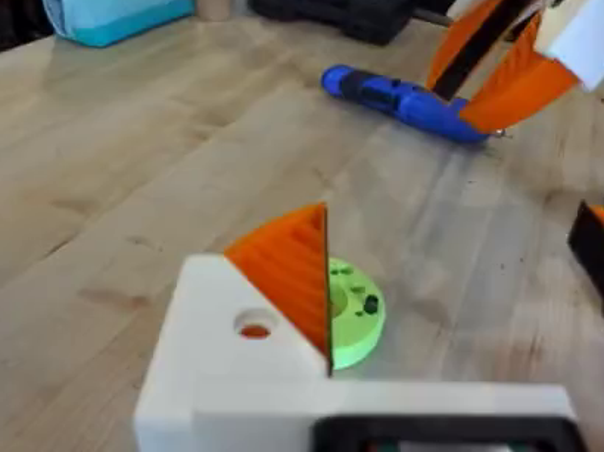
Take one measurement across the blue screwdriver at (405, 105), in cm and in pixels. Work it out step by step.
Physical size ≈ 4.7 cm
Edges: (400, 122), (413, 83)
Size in pixels = √((413 - 400)² + (122 - 83)²) = 41 px
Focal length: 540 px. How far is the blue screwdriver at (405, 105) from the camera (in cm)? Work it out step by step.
Depth = focal length · physical size / size in pixels = 540 · 4.7 / 41 = 61.9 cm
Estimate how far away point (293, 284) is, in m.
0.124
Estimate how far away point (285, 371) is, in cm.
9.6
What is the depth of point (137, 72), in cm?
67.3
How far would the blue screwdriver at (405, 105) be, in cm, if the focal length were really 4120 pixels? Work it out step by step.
Depth = focal length · physical size / size in pixels = 4120 · 4.7 / 41 = 472.3 cm
